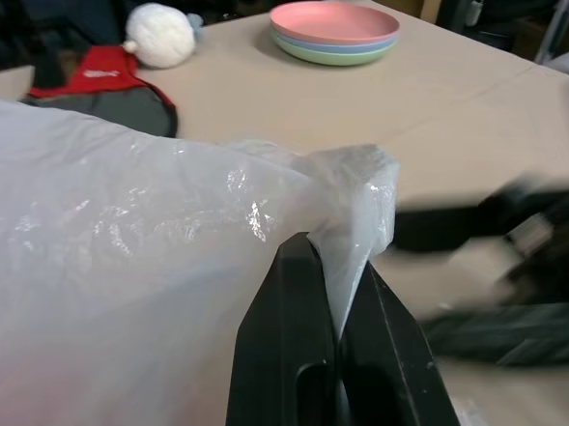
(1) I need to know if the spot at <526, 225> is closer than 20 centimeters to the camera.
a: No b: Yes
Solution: b
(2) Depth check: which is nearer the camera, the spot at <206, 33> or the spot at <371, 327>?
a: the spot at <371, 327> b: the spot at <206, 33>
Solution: a
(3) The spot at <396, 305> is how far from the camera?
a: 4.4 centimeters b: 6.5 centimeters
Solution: b
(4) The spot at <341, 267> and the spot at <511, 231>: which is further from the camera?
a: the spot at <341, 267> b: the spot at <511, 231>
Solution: b
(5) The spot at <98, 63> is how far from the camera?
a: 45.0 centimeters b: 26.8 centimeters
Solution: a
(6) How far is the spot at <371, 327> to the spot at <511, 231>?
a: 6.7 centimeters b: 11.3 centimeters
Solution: b
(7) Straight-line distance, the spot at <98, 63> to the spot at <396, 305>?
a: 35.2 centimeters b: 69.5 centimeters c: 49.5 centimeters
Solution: c
